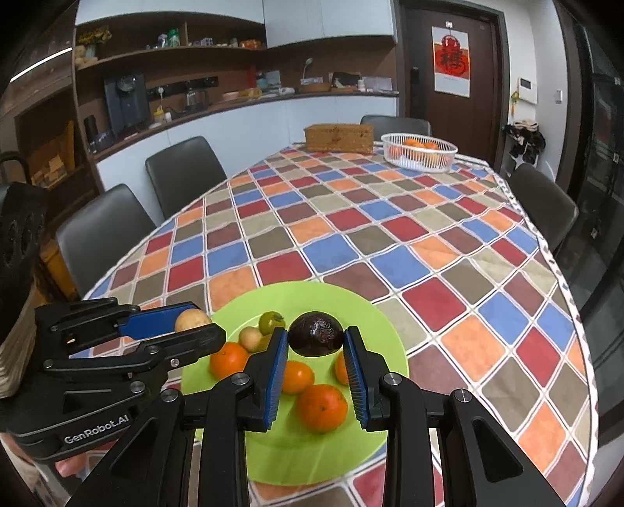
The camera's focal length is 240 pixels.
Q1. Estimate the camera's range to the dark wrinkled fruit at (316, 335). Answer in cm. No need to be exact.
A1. Roughly 11 centimeters.

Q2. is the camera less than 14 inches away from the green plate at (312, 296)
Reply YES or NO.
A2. YES.

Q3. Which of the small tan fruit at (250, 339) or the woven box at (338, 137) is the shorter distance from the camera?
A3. The small tan fruit.

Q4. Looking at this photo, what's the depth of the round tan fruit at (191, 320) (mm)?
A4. Roughly 134 millimeters.

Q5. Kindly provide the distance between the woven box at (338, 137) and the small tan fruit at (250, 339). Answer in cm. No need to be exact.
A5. Roughly 80 centimeters.

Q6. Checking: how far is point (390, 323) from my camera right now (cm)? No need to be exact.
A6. Roughly 23 centimeters.

